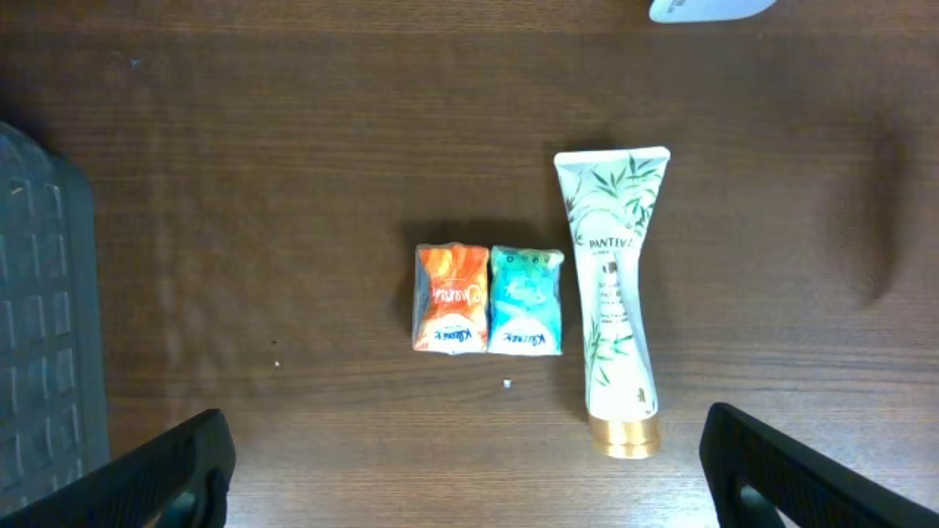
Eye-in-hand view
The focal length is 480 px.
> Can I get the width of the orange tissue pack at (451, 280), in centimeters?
About 5.1 cm.
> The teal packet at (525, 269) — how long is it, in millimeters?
About 72 mm.
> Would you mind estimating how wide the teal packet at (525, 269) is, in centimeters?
About 4.7 cm.
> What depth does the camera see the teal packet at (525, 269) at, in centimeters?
About 32.5 cm.
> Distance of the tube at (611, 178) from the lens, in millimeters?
About 323 mm.
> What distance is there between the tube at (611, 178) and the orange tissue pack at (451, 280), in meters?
About 0.129 m.
